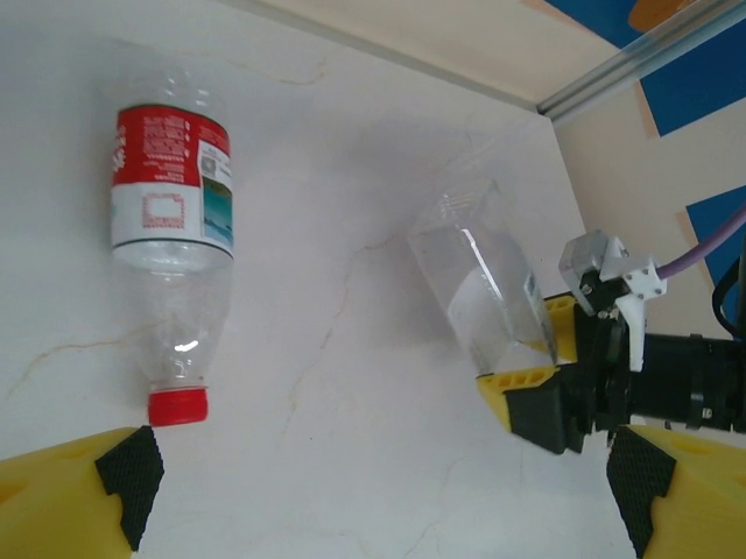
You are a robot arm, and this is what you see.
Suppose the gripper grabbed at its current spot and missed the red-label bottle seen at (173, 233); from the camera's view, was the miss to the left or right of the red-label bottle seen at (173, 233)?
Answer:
right
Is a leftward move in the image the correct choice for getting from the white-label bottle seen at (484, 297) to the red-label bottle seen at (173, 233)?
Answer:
yes
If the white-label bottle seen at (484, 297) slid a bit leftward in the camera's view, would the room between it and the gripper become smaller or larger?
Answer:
smaller
